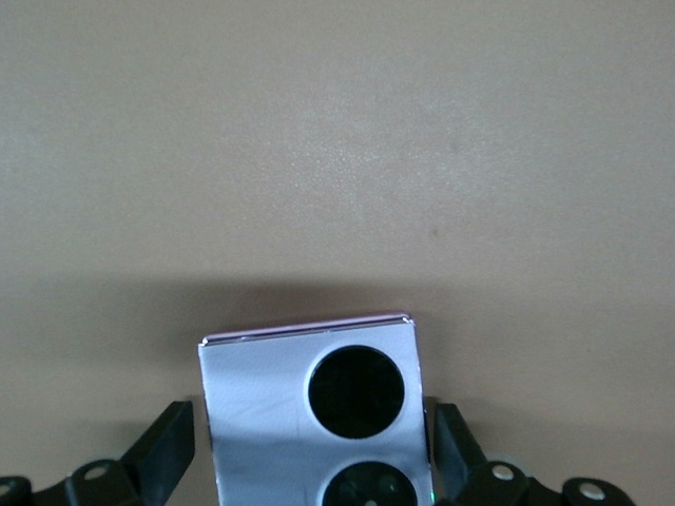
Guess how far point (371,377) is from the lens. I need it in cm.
14 cm
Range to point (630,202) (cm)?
15 cm
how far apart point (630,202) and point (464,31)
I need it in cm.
9 cm
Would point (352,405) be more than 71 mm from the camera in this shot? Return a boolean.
true
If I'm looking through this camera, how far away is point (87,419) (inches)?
6 in
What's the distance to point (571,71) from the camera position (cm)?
15 cm
